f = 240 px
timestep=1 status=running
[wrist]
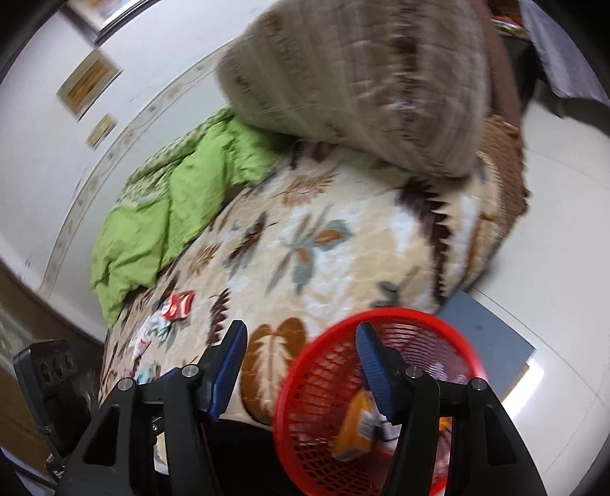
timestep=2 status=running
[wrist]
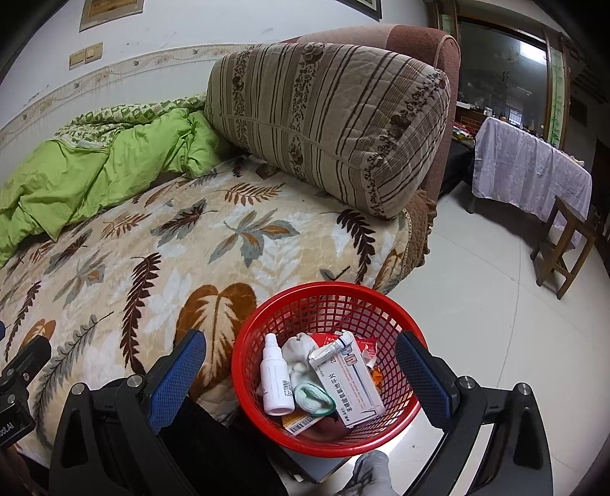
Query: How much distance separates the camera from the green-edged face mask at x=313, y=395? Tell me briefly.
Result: Close to 8.5 inches.
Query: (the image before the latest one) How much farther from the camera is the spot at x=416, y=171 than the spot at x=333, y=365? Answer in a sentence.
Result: Depth difference is 1.8 inches.
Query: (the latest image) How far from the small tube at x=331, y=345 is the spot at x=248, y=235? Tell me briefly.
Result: Looks like 9.7 inches.
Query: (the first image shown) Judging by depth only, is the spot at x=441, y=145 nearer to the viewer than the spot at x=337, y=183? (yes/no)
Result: yes
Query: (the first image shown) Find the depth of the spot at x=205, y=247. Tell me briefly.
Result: 25.8 inches or so.
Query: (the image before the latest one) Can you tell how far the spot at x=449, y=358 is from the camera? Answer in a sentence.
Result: It's about 7.0 inches away.
